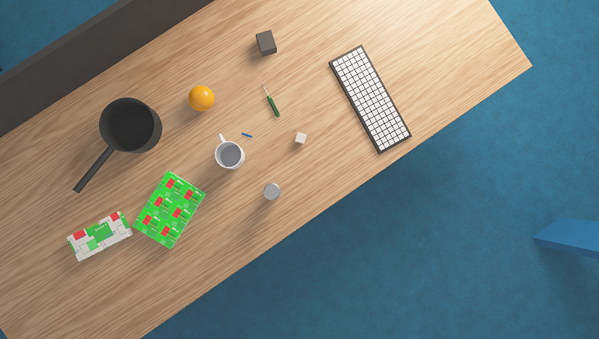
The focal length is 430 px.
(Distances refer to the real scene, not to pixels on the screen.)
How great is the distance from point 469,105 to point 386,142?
325 mm

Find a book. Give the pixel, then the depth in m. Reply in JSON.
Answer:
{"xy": [169, 210], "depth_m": 1.372}

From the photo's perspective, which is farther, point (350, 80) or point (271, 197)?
point (350, 80)

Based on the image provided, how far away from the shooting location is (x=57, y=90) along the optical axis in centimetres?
133.3

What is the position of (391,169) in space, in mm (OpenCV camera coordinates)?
(457, 2, 2107)

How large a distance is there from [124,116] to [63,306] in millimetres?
646

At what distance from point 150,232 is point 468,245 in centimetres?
153.0

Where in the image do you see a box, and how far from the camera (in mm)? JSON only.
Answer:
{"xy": [99, 236], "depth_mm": 1353}

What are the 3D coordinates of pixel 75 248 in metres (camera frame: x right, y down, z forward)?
(-0.709, 0.252, 1.348)

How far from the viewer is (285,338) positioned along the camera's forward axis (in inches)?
80.79

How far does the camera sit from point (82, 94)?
140.3 cm

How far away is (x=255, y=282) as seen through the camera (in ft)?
6.73

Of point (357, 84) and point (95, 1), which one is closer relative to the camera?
point (357, 84)

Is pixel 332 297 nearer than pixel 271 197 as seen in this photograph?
No

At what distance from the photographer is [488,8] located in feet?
4.89

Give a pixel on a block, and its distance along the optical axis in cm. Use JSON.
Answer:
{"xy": [266, 43], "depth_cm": 138.6}

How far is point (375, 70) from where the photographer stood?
1446mm

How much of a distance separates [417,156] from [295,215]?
3.074ft

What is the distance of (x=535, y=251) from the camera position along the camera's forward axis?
2.13m

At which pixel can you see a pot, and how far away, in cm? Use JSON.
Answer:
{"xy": [125, 131], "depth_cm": 140.3}

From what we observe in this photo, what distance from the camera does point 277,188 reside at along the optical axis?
1.30 m
